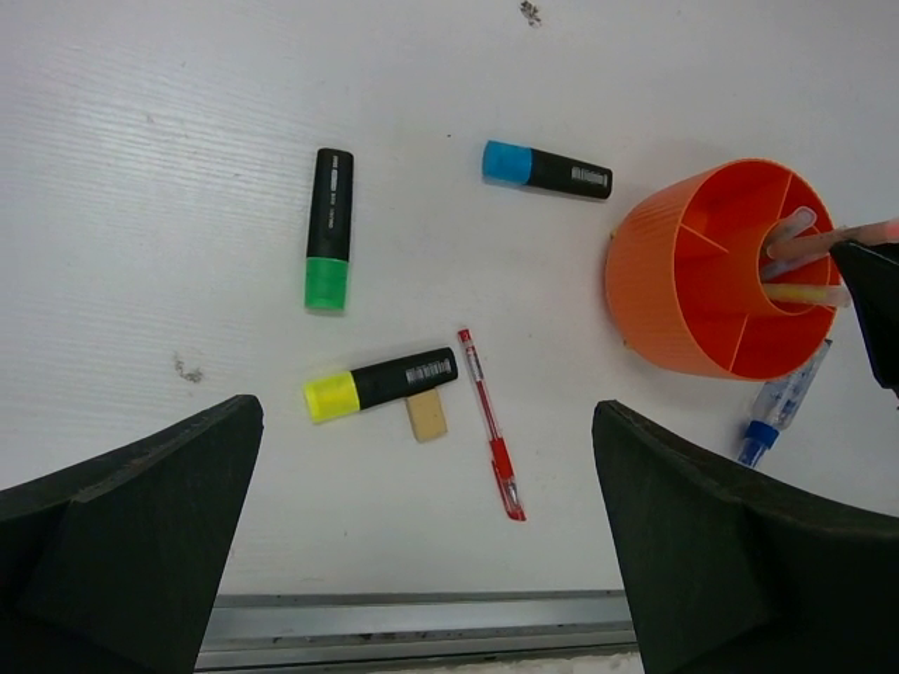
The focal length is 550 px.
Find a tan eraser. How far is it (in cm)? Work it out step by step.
Pixel: (426, 410)
Opposite edges: (421, 394), (432, 439)
Size in pixels = √((432 − 421)² + (439 − 394)²) = 46 px
Real size ≈ 3.2 cm
Distance from the camera = focal length × real size / size in pixels = 550 × 3.2 / 46 = 38.3 cm
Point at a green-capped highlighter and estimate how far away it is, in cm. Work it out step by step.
Pixel: (332, 188)
Opposite edges: (325, 309), (333, 149)
Size in pixels = √((333 − 325)² + (309 − 149)²) = 160 px
Real size ≈ 10.4 cm
Distance from the camera = focal length × real size / size in pixels = 550 × 10.4 / 160 = 35.8 cm
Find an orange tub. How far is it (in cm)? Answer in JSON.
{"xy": [669, 274], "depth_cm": 33.9}
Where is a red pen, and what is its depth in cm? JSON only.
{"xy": [503, 471], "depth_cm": 40.0}
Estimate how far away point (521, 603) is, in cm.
41.8
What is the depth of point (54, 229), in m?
0.318
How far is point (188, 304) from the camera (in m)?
0.341
